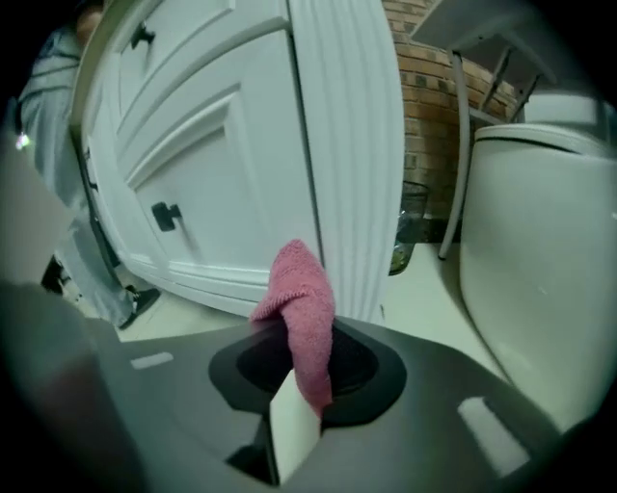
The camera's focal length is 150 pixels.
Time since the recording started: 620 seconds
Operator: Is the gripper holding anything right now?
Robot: Yes, it is holding a pink cloth.
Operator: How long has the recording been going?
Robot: 620 seconds
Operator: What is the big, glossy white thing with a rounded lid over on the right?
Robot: A toilet
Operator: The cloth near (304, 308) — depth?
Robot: Close to 3.3 in.
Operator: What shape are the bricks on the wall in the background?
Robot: Rectangular
